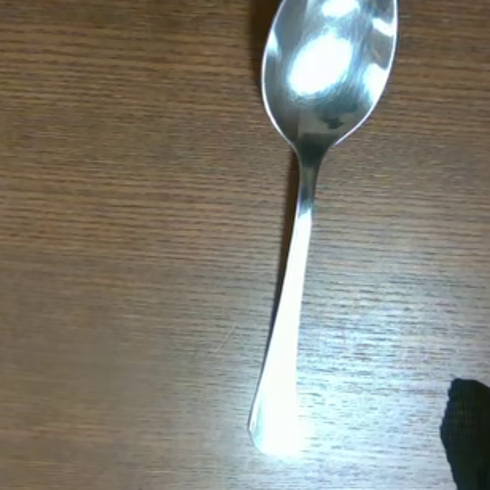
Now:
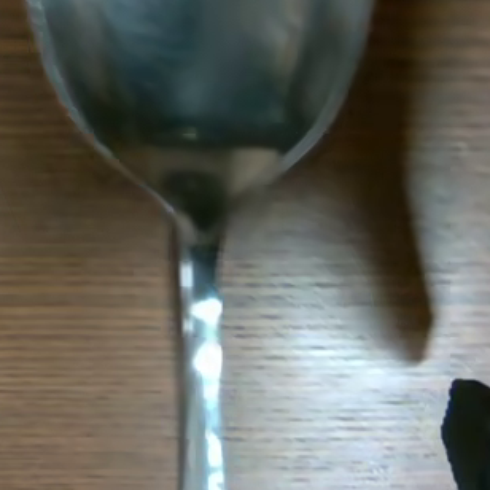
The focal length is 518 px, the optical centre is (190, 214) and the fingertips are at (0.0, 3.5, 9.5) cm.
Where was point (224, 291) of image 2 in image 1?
[315, 203]
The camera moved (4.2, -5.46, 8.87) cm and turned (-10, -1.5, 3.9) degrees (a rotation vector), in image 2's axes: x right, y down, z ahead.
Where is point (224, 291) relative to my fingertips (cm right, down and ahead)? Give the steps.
Match in image 1: (315, 203)
Lens distortion: small
Without the rotation = (315, 203) rotated by (10, 1.5, -3.9) degrees = (328, 102)
Shift in y = 102 - 291 = -189 px
Pixels from centre = 102 - 214 = -112 px
Depth = (focal length * move down - pixels from centre * move ahead) / shift = (518 * (-5.46) - (-112) * 8.87) / (-189) = (-2828.28 - (-993.44)) / (-189) = -1834.84 / (-189) = 9.7 cm
Right of the camera = (x - centre x) * depth / focal length = (224 - 190) * 9.7 / 518 = 0.6 cm
Down from the camera = (y - centre y) * depth / focal length = (291 - 214) * 9.7 / 518 = 1.4 cm
Offset = (right, down, depth) - fingertips = (0.6, 1.4, 9.7) - (0.0, 3.5, 9.5) = (0.6, -2.1, 0.2) cm
Between the fingers? maybe
